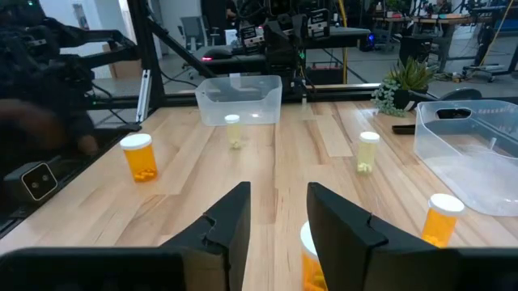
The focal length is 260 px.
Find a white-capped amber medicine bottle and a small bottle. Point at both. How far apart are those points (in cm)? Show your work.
White-capped amber medicine bottle: pixel (137, 142), depth ≈ 39.1 cm
Small bottle: pixel (447, 208), depth ≈ 23.6 cm
Offset across the image ≈ 35.6 cm
Depth offset = 39.1 - 23.6 = 15.5 cm
Straight-line distance = √(offset across the image² + depth offset²) = √(35.6² + 15.5²) = 38.8 cm
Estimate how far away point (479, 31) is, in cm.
408.2
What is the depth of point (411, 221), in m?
0.309
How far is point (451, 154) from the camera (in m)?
0.368
